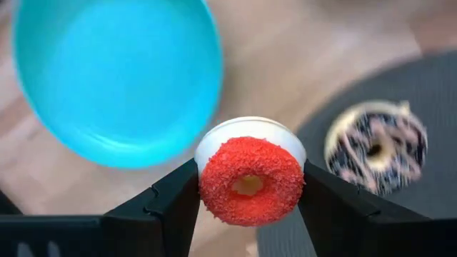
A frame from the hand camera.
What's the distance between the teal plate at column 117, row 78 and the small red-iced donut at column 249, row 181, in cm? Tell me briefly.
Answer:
approx 19.8 cm
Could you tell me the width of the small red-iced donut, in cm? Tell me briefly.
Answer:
Approximately 3.7 cm.
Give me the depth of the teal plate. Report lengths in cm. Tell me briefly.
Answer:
Close to 22.9 cm.
